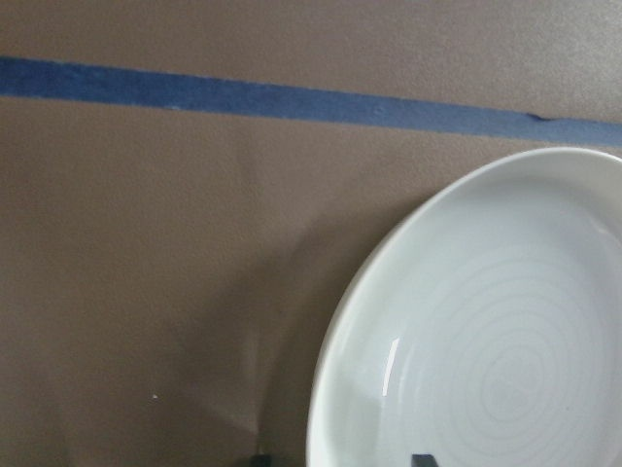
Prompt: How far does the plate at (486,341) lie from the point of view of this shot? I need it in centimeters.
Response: Around 16.9 centimeters.

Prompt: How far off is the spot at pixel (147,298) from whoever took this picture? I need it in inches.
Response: Around 5.3 inches.

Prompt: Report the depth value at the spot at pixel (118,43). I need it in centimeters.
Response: Around 12.4 centimeters.

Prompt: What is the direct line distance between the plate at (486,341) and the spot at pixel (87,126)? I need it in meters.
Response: Around 0.149 meters.

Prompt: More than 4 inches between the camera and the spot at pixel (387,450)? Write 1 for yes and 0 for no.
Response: 1

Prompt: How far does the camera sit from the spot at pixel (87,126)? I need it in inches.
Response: Around 4.9 inches.

